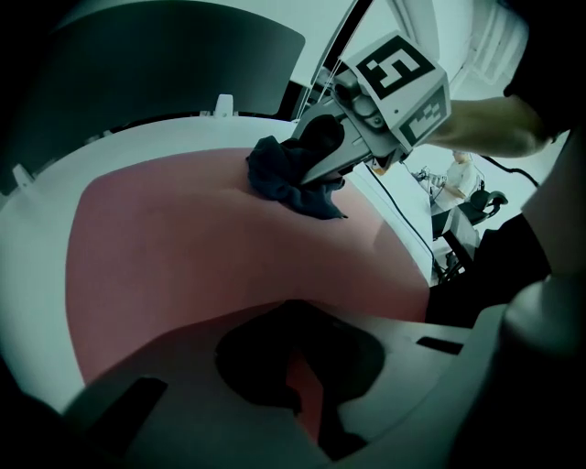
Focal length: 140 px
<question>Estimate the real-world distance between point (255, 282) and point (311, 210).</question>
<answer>9.9 cm</answer>
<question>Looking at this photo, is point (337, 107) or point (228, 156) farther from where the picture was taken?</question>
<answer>point (228, 156)</answer>
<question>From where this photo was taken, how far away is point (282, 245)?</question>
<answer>13.4 cm</answer>
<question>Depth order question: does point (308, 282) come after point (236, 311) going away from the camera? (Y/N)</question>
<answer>Y</answer>
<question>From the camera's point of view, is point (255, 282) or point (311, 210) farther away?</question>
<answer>point (311, 210)</answer>
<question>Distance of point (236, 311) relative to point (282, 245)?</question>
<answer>7.2 cm</answer>
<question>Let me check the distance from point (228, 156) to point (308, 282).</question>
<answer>20.1 cm</answer>
